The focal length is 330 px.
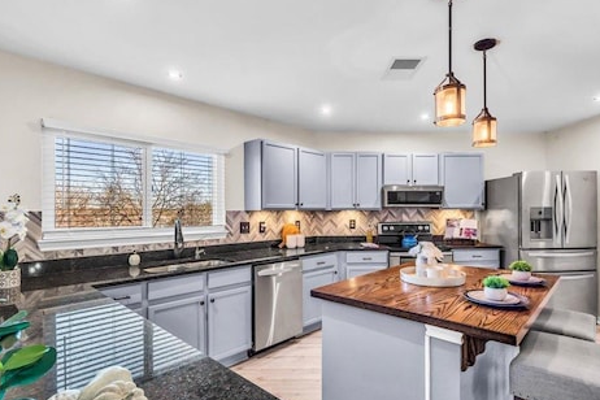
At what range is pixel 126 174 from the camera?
312 cm

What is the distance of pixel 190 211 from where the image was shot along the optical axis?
354 centimetres

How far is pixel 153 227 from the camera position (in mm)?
3231

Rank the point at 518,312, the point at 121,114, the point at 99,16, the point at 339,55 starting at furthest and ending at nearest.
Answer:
1. the point at 121,114
2. the point at 339,55
3. the point at 99,16
4. the point at 518,312

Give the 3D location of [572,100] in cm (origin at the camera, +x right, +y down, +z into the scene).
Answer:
(289, -104, 347)

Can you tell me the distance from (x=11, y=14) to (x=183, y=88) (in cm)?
128

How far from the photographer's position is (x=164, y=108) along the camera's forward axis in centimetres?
333

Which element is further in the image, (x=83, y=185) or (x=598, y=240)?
(x=598, y=240)

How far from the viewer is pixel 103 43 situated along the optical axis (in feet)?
7.88

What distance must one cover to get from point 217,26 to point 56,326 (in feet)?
6.12

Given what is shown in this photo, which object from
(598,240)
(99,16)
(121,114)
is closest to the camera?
(99,16)

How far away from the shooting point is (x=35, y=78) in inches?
103

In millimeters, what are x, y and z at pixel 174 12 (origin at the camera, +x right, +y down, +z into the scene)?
(-729, -1092, 2043)

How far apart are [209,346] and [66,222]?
1.53 metres

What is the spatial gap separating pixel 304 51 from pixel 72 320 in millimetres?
2175

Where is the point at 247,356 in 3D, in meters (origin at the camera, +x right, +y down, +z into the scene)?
(-0.49, 1.49, 3.09)

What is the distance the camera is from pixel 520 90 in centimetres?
319

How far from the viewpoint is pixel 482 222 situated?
15.5 feet

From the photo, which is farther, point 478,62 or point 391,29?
point 478,62

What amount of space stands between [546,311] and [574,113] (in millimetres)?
3061

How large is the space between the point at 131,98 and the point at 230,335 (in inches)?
91.2

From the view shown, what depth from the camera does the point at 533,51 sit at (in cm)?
244

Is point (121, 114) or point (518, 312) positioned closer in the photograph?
point (518, 312)
